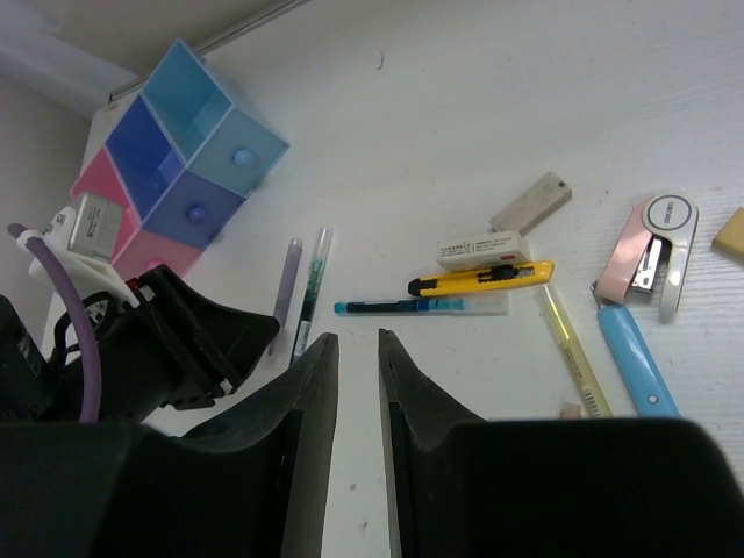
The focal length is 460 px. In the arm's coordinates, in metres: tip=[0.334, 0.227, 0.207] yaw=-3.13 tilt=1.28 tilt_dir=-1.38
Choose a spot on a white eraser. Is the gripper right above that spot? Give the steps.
White eraser: at (494, 249)
Going straight down, the gripper lands at: (515, 394)
Offset right in the image ≈ 0.006 m (measured in the arm's xy plane; from this camera angle, the point appears left of the landing spot)
Offset up in the image ≈ 0.087 m
Image right, in the arm's axes = (cos(yaw), sin(yaw)) = (cos(-3.13), sin(-3.13)) = (-1.000, -0.012)
Image up, in the arm's axes = (-sin(yaw), cos(yaw)) = (0.012, -1.000)
Move = offset right × image right + offset up × image up = 0.006 × (-1.000, -0.012) + 0.087 × (0.012, -1.000) = (-0.005, -0.087) m
Goal = tip + move = (0.334, 0.227) + (-0.005, -0.087) = (0.329, 0.140) m
Length of the move = √((-0.005)² + (-0.087)²) = 0.087 m
Lined up (within 0.02 m)? 0.087 ≥ 0.02, so no
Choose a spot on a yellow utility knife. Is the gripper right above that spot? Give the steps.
Yellow utility knife: at (528, 273)
Going straight down, the gripper lands at: (515, 394)
Offset right in the image ≈ 0.020 m
Offset up in the image ≈ 0.075 m
Image right, in the arm's axes = (cos(yaw), sin(yaw)) = (cos(-3.13), sin(-3.13)) = (-1.000, -0.012)
Image up, in the arm's axes = (-sin(yaw), cos(yaw)) = (0.012, -1.000)
Move = offset right × image right + offset up × image up = 0.020 × (-1.000, -0.012) + 0.075 × (0.012, -1.000) = (-0.019, -0.075) m
Goal = tip + move = (0.334, 0.227) + (-0.019, -0.075) = (0.315, 0.152) m
Length of the move = √((-0.019)² + (-0.075)²) = 0.077 m
Lined up (within 0.02 m)? 0.077 ≥ 0.02, so no
